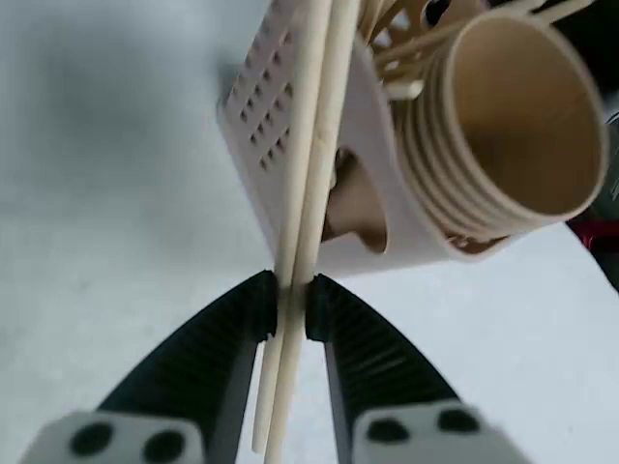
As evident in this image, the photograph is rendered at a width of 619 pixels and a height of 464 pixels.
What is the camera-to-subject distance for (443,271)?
35.0cm

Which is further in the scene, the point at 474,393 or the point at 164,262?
the point at 474,393

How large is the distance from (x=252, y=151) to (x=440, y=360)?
20.9 cm

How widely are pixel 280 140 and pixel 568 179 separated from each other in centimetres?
14.2

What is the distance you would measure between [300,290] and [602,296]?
15.30 inches

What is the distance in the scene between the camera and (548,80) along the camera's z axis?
0.198 meters

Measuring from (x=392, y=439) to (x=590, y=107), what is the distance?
0.184 m

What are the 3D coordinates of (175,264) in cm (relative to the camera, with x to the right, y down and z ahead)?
(-8.8, 2.0, 26.8)

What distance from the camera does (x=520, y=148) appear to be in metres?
0.220

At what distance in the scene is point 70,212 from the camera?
248mm

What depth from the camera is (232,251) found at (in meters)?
0.284

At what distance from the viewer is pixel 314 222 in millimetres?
132

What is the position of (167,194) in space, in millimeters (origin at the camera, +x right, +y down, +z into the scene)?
(-94, -24, 273)

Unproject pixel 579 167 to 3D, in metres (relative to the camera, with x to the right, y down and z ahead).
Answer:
(0.117, -0.029, 0.196)

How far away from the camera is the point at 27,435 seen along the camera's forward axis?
22.3 cm

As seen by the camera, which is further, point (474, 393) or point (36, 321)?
point (474, 393)

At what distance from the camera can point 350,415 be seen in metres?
0.085

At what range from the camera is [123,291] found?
0.254 meters

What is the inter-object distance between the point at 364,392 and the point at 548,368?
351mm

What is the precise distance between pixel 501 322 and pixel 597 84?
26.1 cm

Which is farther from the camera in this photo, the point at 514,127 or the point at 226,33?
the point at 226,33

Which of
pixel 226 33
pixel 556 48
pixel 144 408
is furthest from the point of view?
pixel 226 33

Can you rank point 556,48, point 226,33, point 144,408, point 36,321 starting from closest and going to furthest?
point 144,408, point 556,48, point 36,321, point 226,33
